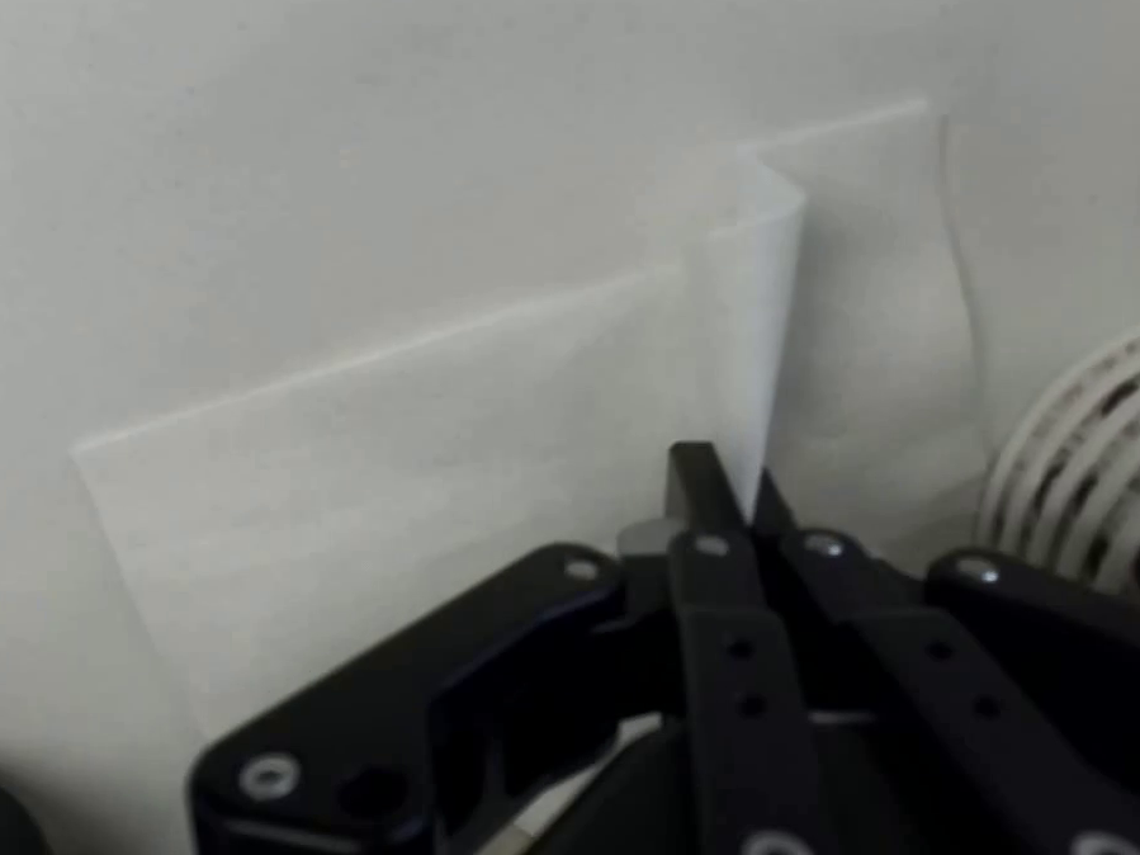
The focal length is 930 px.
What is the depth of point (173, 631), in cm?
19.0
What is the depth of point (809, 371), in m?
0.175
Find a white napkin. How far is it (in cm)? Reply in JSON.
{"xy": [327, 497], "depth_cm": 18.0}
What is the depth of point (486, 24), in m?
0.157
